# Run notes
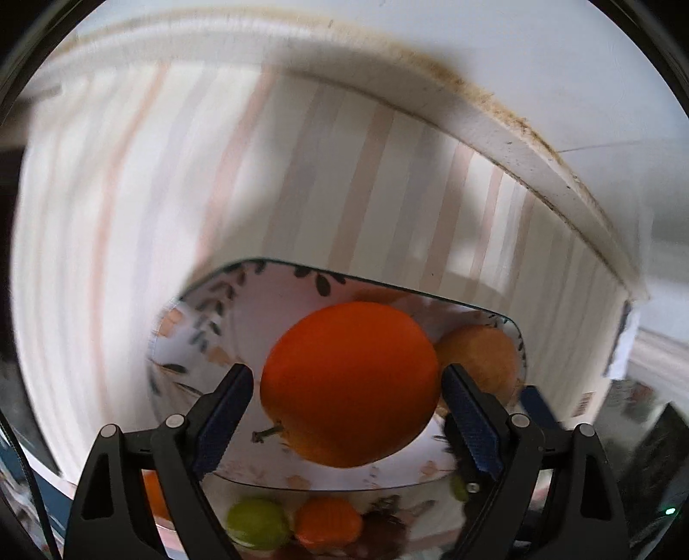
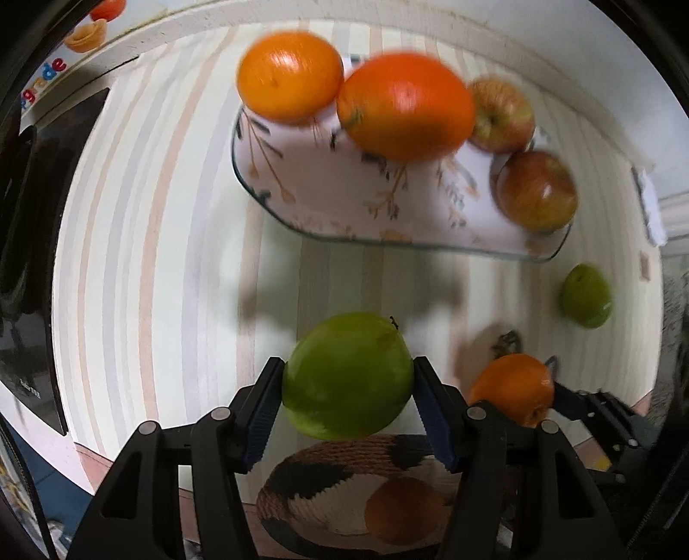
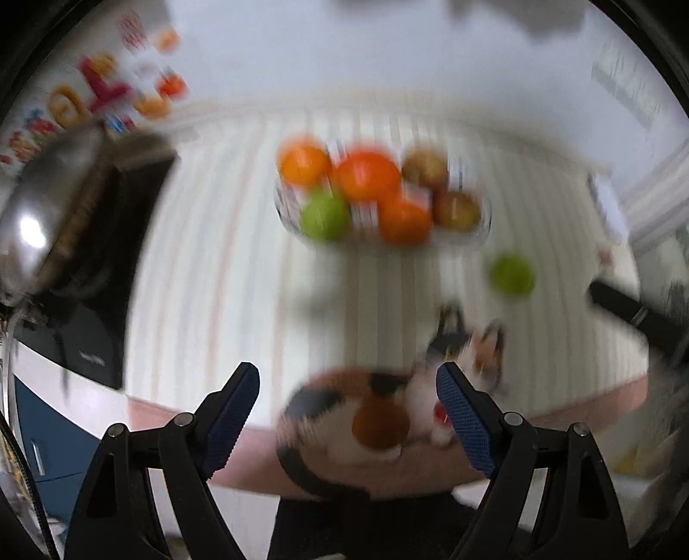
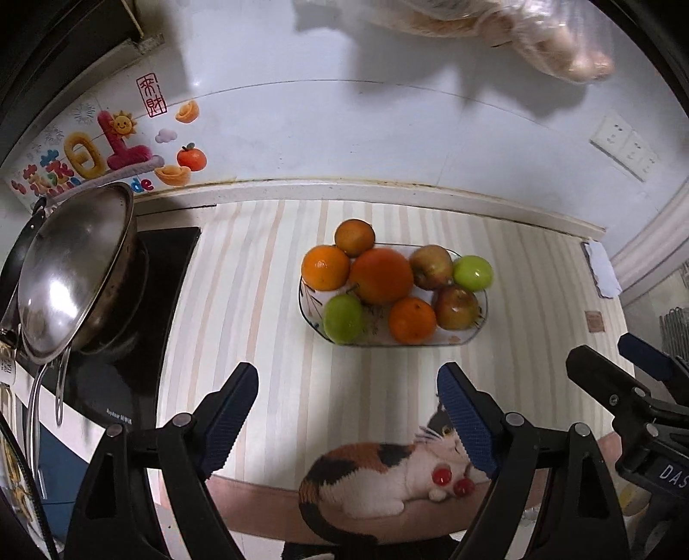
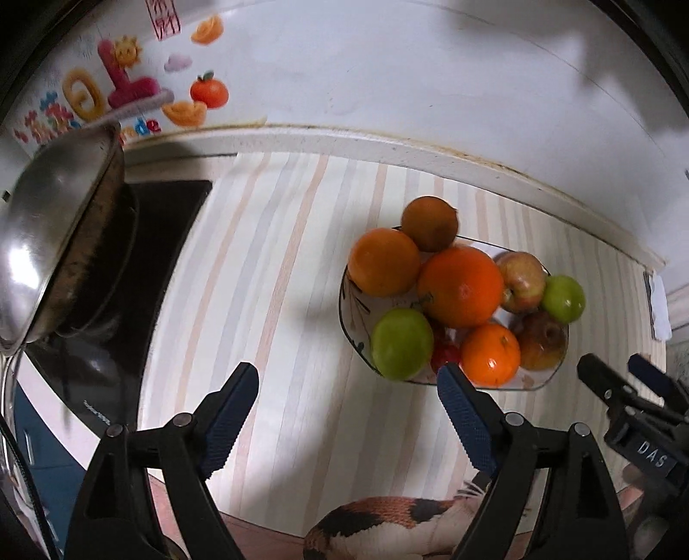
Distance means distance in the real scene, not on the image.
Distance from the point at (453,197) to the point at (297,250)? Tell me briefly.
Just about 21.7 cm.

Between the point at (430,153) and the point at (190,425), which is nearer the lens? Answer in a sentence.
The point at (190,425) is in front.

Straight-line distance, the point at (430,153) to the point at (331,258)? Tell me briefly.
Around 19.1 cm.

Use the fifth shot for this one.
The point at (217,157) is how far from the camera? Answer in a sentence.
That's 34.2 cm.

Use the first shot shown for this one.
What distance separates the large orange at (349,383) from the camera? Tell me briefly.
9.9 cm from the camera.

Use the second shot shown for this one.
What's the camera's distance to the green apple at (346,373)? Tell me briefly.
Estimated at 9.5 cm.

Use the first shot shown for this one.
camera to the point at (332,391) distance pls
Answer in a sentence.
Its depth is about 9.8 cm.

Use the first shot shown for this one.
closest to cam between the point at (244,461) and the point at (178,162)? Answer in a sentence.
The point at (178,162) is closer to the camera.

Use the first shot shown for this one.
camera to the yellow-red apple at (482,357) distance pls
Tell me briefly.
Roughly 12.6 cm from the viewpoint.

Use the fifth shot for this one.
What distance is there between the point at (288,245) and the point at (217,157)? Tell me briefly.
approx 21.9 cm

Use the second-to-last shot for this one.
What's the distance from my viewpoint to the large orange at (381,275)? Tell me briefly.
Looks like 32.1 cm.

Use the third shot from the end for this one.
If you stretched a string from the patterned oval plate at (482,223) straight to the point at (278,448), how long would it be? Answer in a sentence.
The distance is about 36.6 cm.

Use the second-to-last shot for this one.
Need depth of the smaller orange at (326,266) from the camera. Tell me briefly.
Looks like 33.0 cm.

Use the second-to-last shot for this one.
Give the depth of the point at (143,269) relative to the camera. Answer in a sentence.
I'd estimate 32.9 cm.

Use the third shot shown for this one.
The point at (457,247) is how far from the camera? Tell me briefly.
About 31.8 cm from the camera.

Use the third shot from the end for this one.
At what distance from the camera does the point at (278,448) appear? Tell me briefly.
24.6 cm or so.

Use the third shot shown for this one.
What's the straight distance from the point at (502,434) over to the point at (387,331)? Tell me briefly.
Just about 22.5 cm.

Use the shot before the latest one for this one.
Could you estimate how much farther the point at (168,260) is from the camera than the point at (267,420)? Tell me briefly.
About 9.2 cm.

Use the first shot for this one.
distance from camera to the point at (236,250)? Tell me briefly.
Somewhere near 14.0 cm.

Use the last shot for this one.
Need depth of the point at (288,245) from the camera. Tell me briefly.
Around 29.1 cm.

